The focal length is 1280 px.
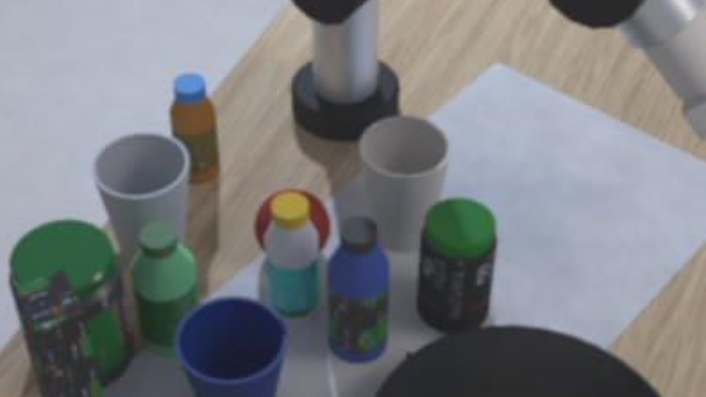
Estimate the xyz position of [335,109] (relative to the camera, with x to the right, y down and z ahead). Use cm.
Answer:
(-1.8, -8.7, 125.8)

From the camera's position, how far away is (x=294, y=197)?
1.035 m

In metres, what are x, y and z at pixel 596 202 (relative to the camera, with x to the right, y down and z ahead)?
(0.226, 0.004, 1.216)

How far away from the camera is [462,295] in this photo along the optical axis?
105.8 centimetres

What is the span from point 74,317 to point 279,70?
0.553 m

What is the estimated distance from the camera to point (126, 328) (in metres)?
1.039

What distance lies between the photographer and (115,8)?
2575 mm

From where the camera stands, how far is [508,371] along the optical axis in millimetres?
1057

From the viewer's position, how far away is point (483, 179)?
1238 mm

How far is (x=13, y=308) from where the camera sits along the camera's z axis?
199.9 cm

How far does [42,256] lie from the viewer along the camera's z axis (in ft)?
3.241

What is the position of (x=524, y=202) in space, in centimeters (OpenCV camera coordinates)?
(16.0, 0.4, 121.5)

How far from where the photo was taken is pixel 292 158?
1.260 meters
